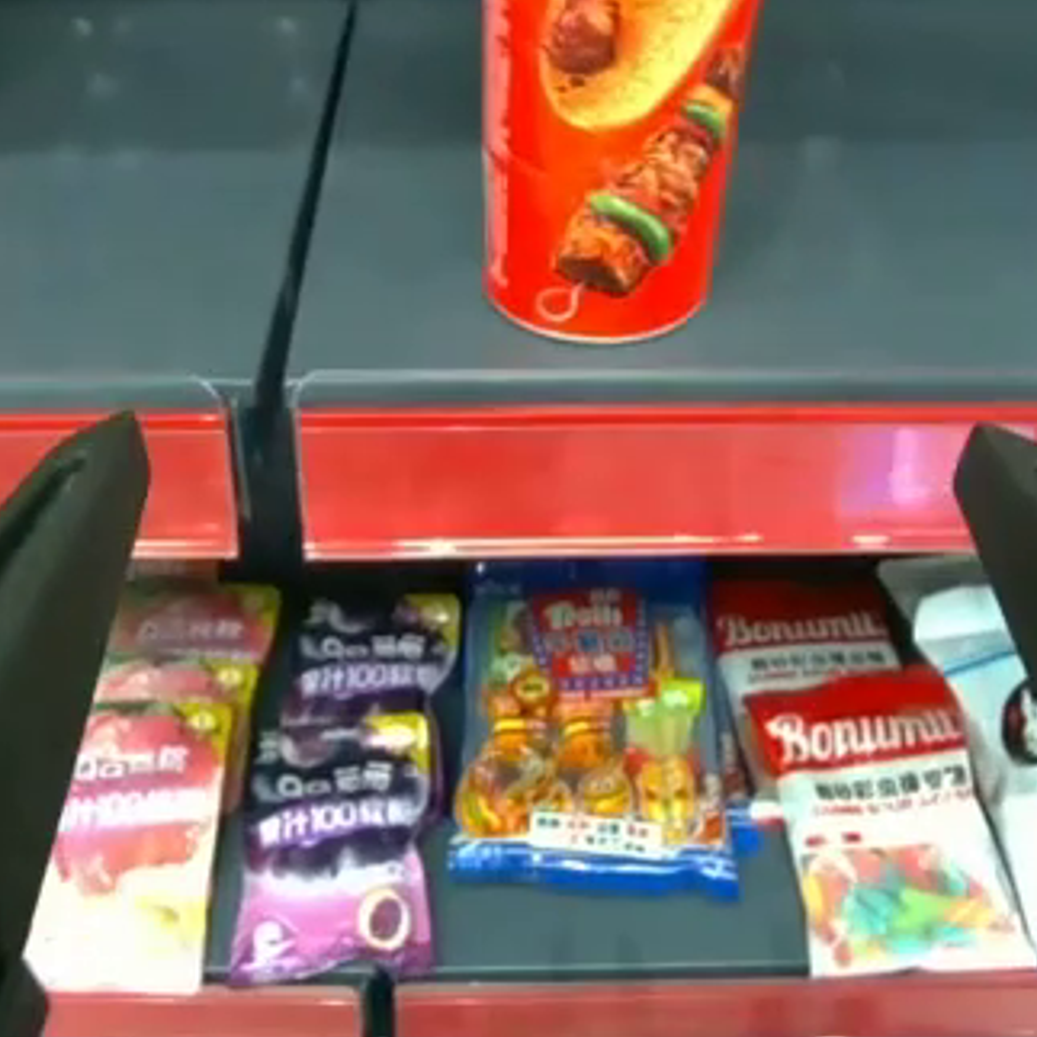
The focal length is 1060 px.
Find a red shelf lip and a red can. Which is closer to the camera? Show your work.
Red shelf lip: pixel (576, 483), depth: about 27.4 cm
Red can: pixel (618, 101), depth: about 24.1 cm
Compare the depths: 24.1 < 27.4
Closer: red can
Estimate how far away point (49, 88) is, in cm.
40.9
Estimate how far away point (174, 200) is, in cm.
34.7
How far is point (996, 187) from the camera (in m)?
0.35
